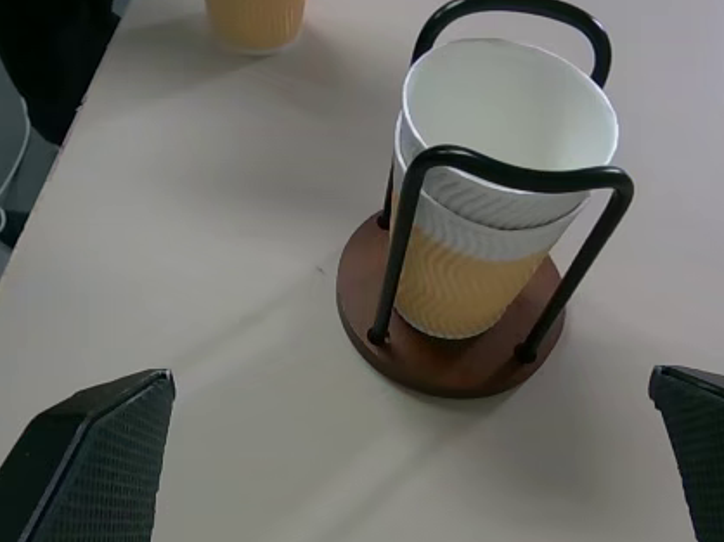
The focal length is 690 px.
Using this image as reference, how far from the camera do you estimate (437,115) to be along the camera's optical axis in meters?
0.258

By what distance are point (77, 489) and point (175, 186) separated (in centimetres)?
30.0

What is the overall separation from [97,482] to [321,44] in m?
0.384

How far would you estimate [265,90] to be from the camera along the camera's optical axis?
395mm

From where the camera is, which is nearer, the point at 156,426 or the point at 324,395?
the point at 156,426

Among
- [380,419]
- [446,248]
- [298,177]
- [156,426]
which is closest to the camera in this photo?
[156,426]

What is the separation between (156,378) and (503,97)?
0.202 m

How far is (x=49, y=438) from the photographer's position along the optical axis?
0.072 m

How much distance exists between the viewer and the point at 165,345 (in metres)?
0.301

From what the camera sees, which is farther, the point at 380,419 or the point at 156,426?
the point at 380,419

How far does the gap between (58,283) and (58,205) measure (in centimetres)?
4.7

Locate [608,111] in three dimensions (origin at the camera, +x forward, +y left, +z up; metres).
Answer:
(0.237, -0.084, 0.054)

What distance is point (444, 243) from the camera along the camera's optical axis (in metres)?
0.240

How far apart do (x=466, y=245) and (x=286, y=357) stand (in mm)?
107

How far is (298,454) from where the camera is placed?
0.279 metres

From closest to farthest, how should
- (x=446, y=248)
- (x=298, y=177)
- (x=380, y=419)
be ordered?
(x=446, y=248), (x=380, y=419), (x=298, y=177)

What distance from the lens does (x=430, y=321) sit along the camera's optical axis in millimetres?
288

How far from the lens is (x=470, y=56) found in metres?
0.253

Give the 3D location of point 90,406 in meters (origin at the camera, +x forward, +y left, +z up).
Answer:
(0.078, 0.032, -0.016)

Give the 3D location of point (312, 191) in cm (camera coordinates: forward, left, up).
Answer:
(35.7, 2.5, 4.1)

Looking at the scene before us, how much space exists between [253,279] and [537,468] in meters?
0.154

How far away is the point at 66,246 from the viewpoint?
326 millimetres
